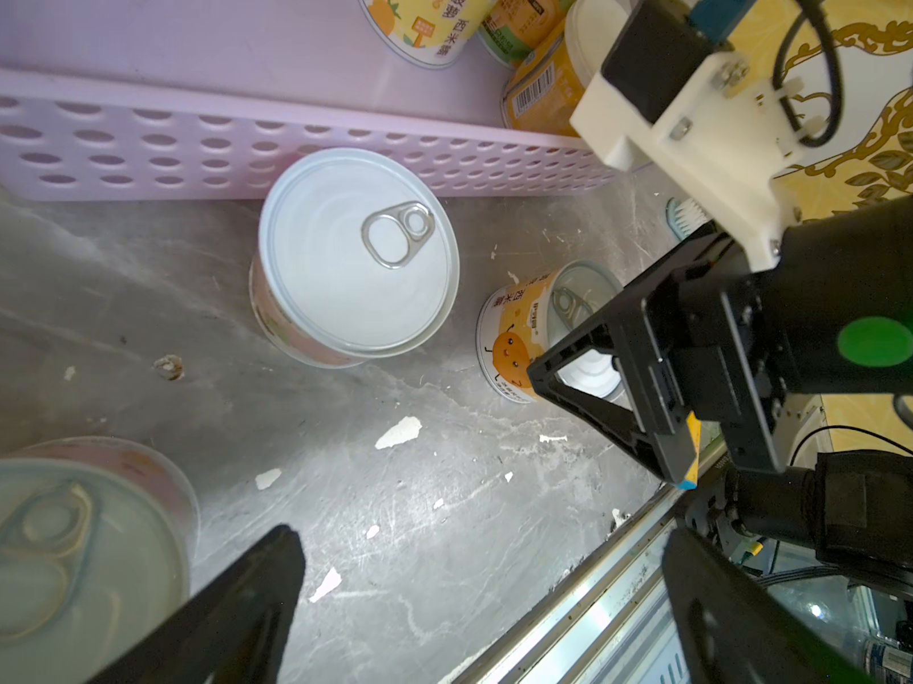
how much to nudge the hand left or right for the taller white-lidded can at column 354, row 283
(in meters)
Left by 0.045 m

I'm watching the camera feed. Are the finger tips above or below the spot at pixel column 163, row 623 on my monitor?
Above

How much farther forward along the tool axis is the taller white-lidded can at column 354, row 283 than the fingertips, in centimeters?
Approximately 7.2 cm

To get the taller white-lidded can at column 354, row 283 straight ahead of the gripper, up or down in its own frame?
Up

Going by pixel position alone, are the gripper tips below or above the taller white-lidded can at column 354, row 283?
Below

